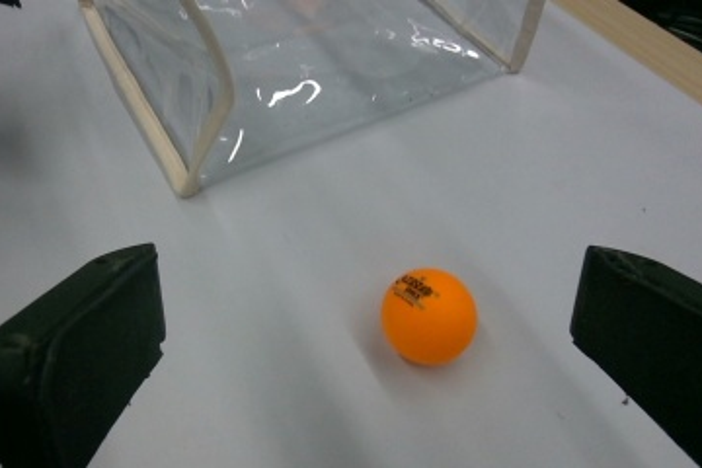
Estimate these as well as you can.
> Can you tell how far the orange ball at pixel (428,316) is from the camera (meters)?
Close to 0.161 m.
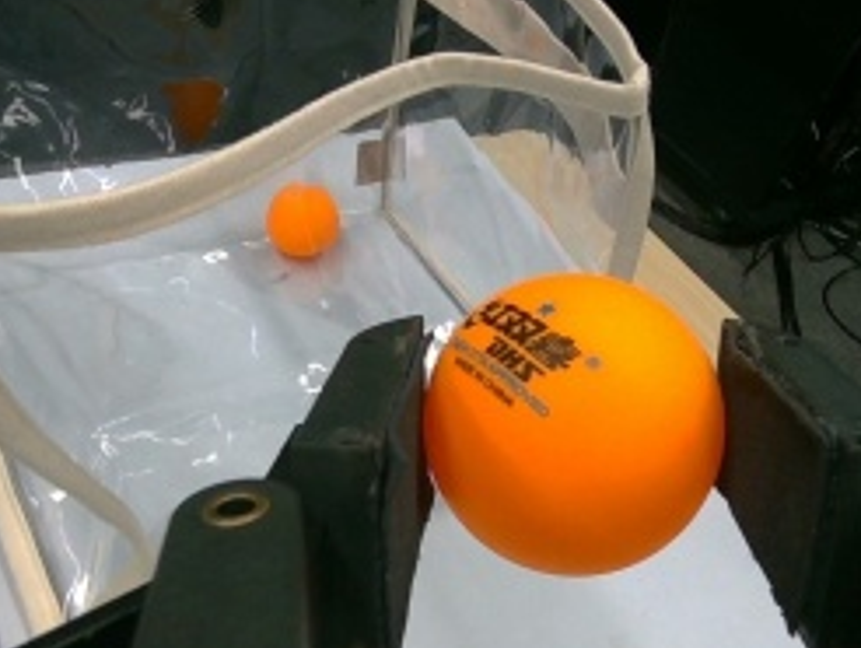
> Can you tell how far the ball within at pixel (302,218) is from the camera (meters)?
Close to 0.418 m.
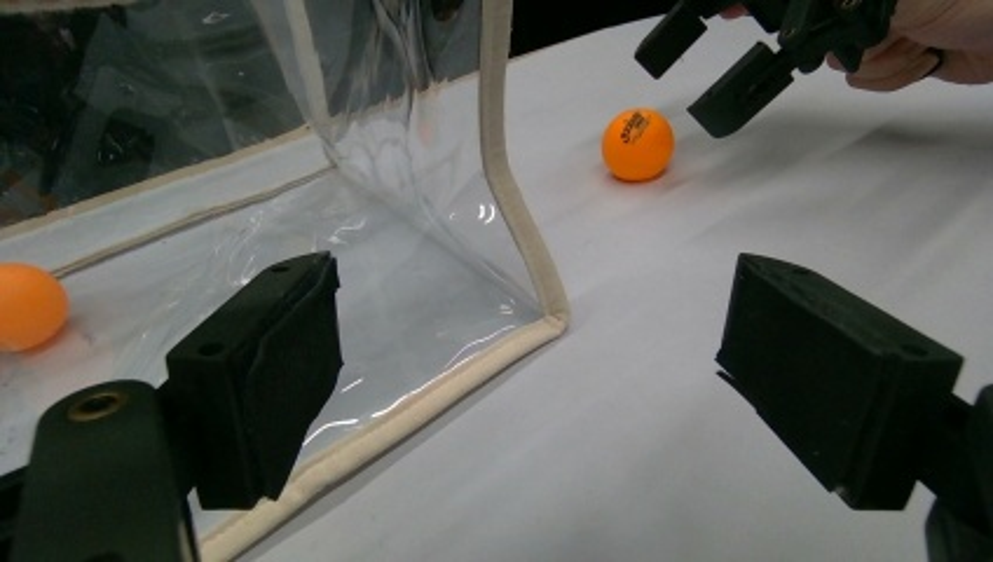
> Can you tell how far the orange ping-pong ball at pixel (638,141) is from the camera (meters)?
Close to 0.276 m.
